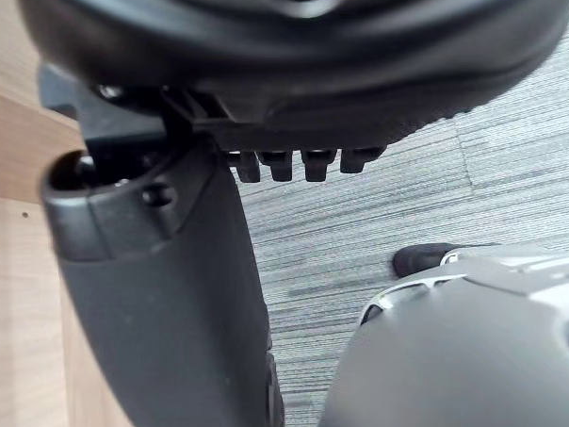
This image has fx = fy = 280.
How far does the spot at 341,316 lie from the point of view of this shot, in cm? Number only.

55.1

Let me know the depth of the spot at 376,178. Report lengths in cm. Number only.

56.2

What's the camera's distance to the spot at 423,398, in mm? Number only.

88

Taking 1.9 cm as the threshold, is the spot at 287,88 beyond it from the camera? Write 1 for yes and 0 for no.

1

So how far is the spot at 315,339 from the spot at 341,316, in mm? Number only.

71

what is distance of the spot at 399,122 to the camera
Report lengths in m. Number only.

0.062

